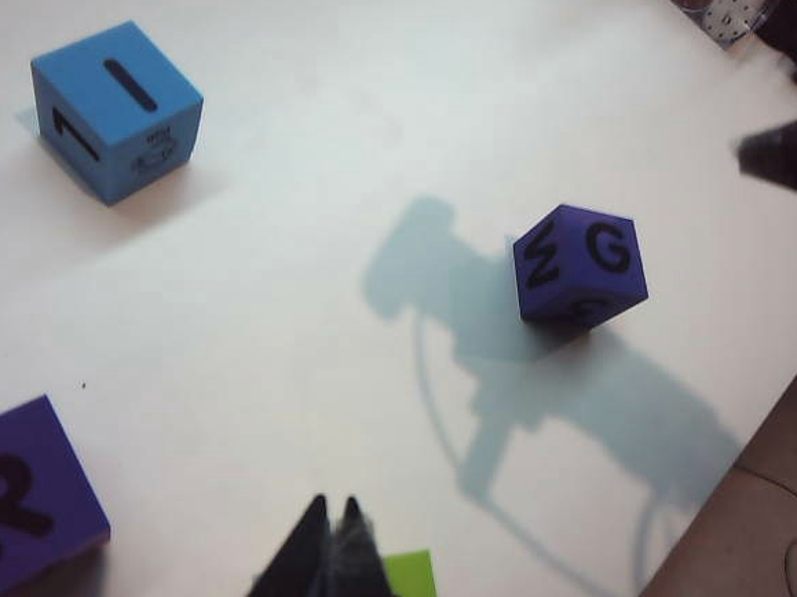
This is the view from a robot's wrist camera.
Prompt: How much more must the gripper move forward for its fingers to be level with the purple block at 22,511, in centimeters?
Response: 7.1 cm

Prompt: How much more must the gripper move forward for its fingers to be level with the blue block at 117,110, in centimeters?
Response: 20.4 cm

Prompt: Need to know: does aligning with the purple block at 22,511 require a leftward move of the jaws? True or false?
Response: True

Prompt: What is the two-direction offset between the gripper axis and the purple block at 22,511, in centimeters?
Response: 10.9 cm to the left, 8.3 cm down

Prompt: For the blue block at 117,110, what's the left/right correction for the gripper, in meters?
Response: 0.112 m to the left

